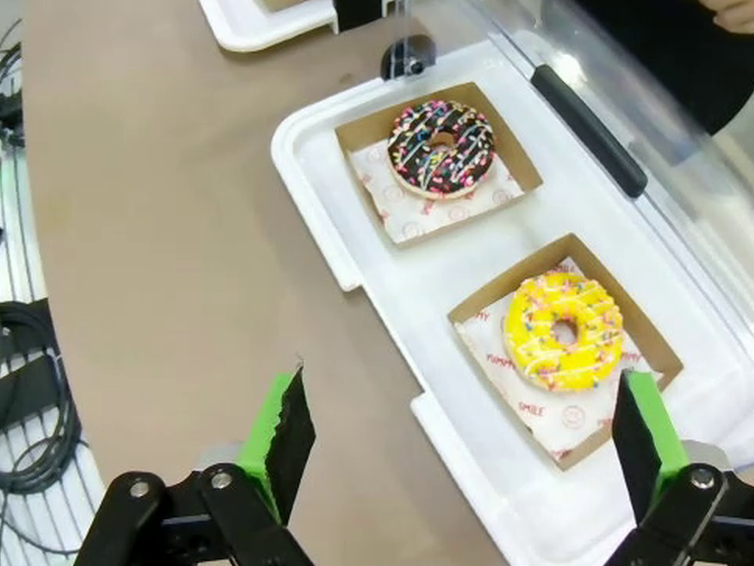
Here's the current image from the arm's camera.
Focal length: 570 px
is the sprinkled donut at pixel (441, 142) thinner than 200 mm across
Answer in JSON.
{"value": true}
Can you estimate how wide the yellow donut at pixel (555, 298) actually is, in mm? Answer in JSON.
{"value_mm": 90}
